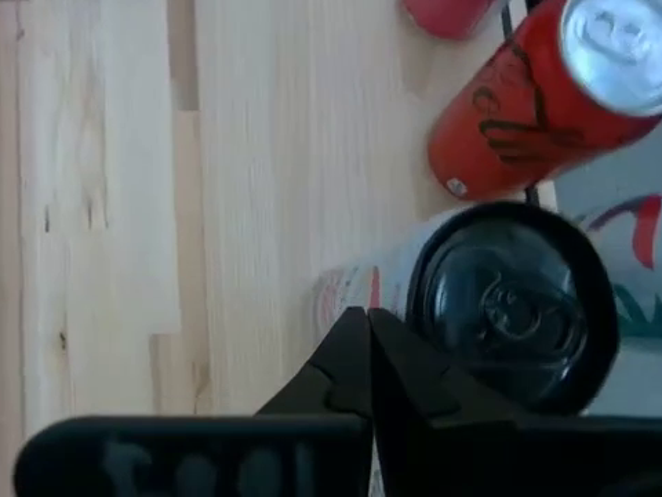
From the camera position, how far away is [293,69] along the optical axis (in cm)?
27.2

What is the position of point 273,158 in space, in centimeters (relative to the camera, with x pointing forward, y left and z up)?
(26.3, 3.4, 5.3)

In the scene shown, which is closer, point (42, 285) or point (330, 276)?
point (330, 276)

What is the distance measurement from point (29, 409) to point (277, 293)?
169 millimetres

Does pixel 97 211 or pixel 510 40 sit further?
pixel 97 211

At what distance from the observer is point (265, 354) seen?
245mm

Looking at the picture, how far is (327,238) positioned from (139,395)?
0.499 ft

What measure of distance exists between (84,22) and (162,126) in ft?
0.304

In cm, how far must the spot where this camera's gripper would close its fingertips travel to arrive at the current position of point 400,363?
3.4

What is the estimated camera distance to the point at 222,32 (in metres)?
0.270

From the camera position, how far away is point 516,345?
101 mm

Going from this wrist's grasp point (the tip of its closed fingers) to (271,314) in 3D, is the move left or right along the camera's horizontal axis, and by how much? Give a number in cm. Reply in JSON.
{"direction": "left", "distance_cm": 4.2}

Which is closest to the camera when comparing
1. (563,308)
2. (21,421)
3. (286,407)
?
(286,407)

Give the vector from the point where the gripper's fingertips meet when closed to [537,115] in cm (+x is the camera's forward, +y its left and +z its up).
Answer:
(6.6, -7.1, 7.1)

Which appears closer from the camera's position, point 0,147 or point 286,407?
point 286,407

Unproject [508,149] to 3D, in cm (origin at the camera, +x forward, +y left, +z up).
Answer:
(20.0, -7.9, 4.4)

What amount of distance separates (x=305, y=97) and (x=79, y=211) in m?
0.163

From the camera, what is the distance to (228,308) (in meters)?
0.246

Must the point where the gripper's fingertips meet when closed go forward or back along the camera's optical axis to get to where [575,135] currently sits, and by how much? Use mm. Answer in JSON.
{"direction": "forward", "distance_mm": 62}

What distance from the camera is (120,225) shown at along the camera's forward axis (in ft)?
0.946

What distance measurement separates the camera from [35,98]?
0.294 meters

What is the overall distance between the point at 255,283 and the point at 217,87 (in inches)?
4.68

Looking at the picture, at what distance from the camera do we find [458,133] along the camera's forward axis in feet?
0.753

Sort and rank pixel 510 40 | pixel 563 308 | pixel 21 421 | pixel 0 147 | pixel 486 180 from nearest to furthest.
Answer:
1. pixel 563 308
2. pixel 510 40
3. pixel 486 180
4. pixel 21 421
5. pixel 0 147

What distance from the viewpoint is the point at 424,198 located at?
10.67 inches

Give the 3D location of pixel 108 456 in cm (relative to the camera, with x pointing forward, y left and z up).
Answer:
(3.4, 1.7, -1.6)

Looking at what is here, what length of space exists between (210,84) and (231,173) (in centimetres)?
5.6
